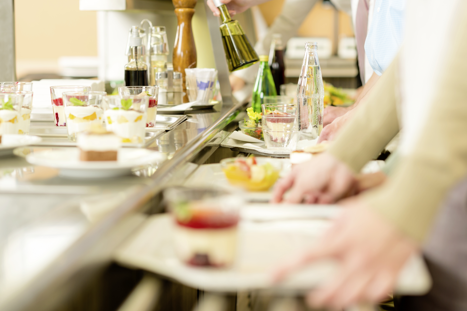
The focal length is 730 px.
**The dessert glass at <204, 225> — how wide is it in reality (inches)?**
3.7 in

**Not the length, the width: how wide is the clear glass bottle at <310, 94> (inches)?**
2.5 in

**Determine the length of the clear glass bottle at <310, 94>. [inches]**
8.9 in

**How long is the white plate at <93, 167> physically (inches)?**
7.8 in

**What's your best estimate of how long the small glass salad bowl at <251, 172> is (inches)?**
3.6 in

